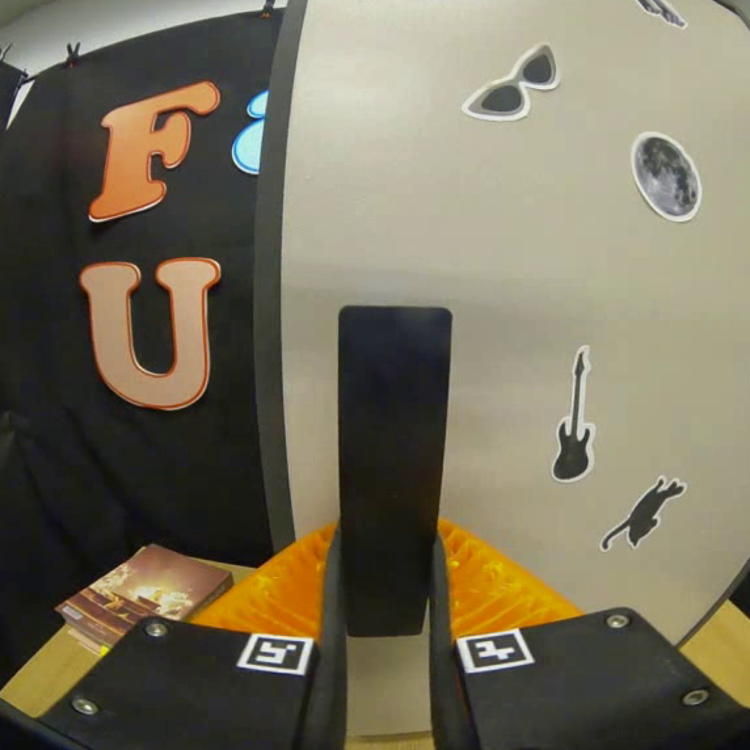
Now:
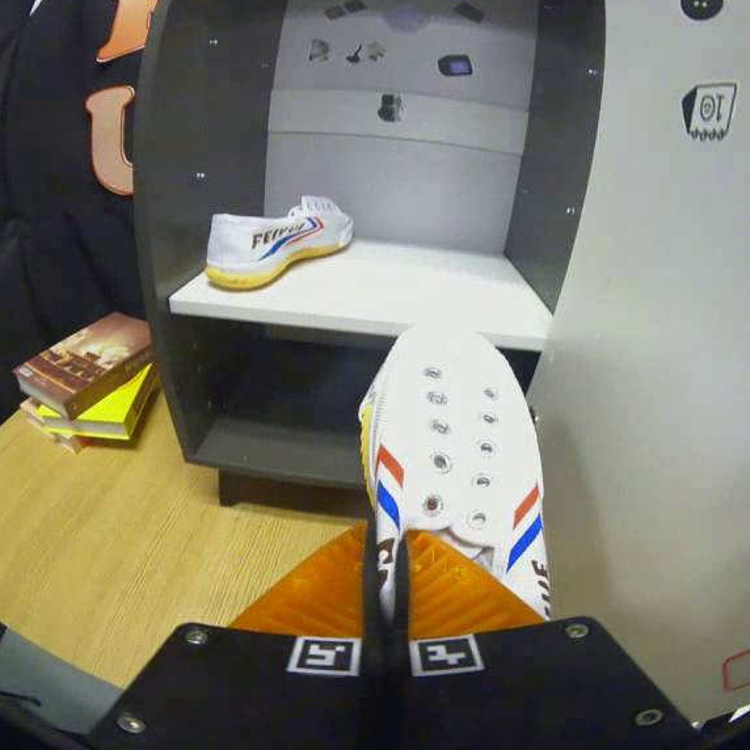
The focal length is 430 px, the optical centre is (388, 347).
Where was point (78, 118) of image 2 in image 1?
[73, 295]
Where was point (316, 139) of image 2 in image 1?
hidden
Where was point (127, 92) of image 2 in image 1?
[135, 272]
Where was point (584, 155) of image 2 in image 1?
hidden
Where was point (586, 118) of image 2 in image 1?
hidden
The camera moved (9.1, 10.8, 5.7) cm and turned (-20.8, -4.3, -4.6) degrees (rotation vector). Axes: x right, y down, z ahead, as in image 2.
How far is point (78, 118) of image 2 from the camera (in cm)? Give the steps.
Same point in image 1: (73, 295)
Lens distortion: too large to triangulate
Depth by eye: about 58.9 cm
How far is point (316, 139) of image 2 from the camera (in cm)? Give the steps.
Same point in image 1: hidden, so can't triangulate
Depth by eye: about 48.3 cm
